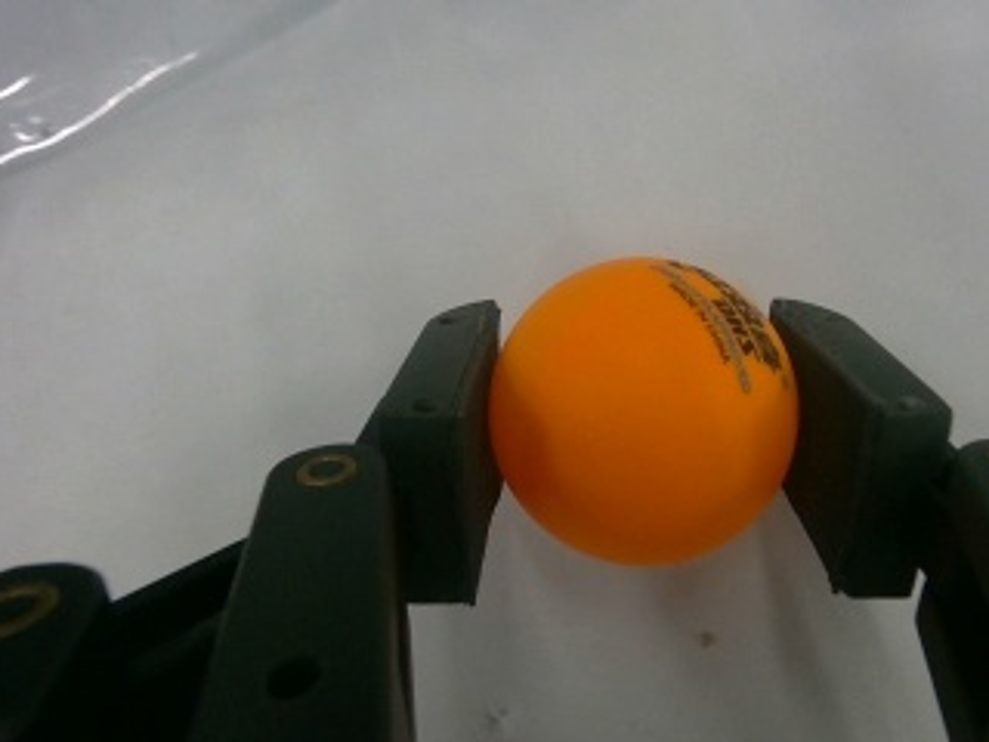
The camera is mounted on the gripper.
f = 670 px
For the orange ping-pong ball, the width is 4 cm.
